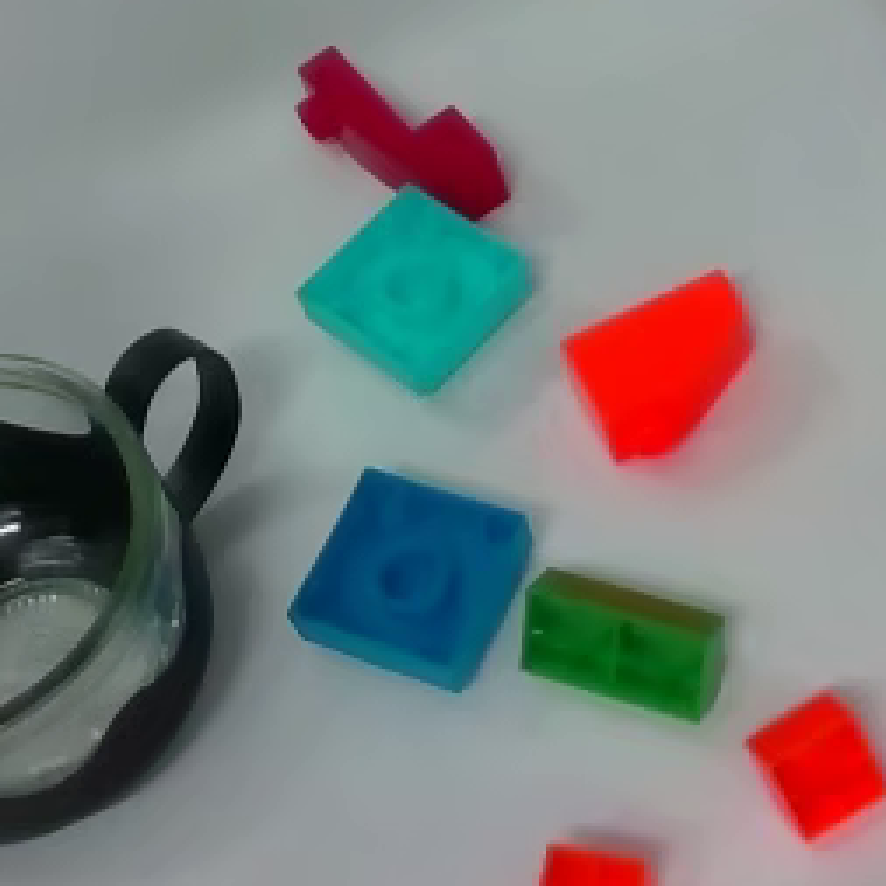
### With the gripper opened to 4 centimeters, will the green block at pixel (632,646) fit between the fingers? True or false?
True.

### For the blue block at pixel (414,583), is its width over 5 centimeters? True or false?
False.

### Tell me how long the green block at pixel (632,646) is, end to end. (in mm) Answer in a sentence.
The longest measurement of the green block at pixel (632,646) is around 34 millimeters.

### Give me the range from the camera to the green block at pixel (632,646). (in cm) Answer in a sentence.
The range from the camera to the green block at pixel (632,646) is 34.1 centimeters.

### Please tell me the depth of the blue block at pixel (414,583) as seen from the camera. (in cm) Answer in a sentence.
From where the picture was taken, the blue block at pixel (414,583) is about 35.8 centimeters away.

